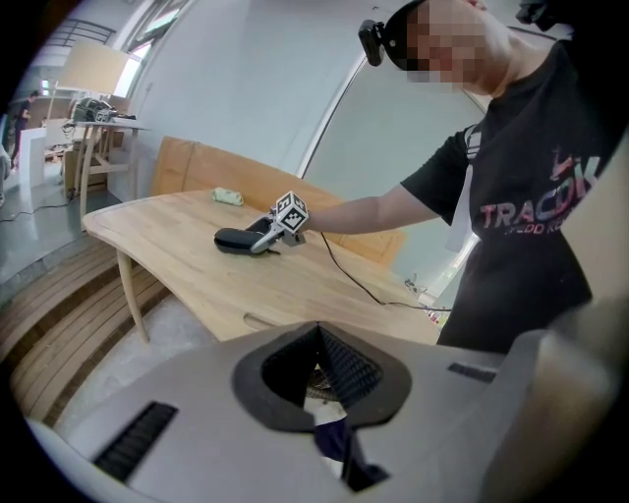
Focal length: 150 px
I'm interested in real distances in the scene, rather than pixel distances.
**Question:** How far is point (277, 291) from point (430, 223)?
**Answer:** About 1369 mm

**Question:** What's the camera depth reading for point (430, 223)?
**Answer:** About 1105 mm

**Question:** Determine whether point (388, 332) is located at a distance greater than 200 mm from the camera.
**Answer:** Yes

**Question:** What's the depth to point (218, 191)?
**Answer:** About 677 mm

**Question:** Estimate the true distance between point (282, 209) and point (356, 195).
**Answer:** About 856 mm

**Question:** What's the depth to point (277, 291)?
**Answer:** About 369 mm

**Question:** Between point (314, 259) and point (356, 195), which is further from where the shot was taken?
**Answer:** Point (356, 195)

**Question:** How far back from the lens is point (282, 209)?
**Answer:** About 376 mm

